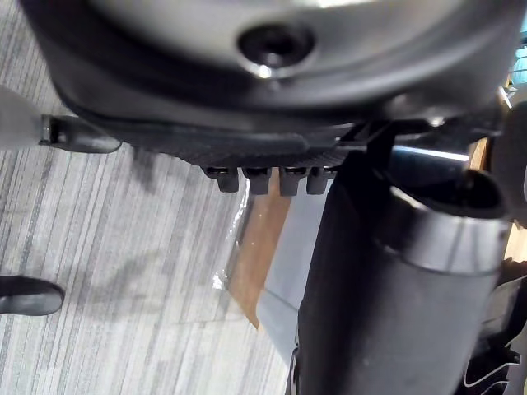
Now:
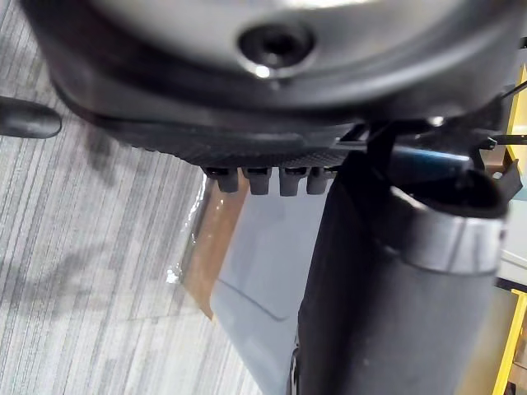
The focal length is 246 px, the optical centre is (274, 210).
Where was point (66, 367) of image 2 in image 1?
[123, 366]
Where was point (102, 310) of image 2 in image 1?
[155, 313]
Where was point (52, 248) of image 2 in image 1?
[113, 254]
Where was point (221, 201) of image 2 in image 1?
[264, 209]
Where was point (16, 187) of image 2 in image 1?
[83, 198]
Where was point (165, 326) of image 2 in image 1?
[211, 330]
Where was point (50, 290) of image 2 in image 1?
[111, 293]
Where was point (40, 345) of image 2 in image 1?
[101, 344]
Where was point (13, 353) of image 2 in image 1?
[78, 351]
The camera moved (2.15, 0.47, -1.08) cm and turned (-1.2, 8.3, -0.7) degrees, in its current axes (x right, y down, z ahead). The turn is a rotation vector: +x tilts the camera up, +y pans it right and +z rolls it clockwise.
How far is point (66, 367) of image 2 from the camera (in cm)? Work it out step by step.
Same point in image 1: (123, 366)
Lens distortion: small
Without the rotation = (123, 366) rotated by (1.2, -8.3, 0.7) degrees = (69, 373)
Disparity in y = 373 - 367 = 6 px, too small to triangulate
Depth by eye ≈ 58.5 cm
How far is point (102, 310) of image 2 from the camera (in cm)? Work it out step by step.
Same point in image 1: (155, 313)
Lens distortion: small
Without the rotation = (155, 313) rotated by (1.2, -8.3, 0.7) degrees = (107, 314)
Disparity in x = 107 - 102 = 5 px, too small to triangulate
Depth by eye ≈ 61.1 cm
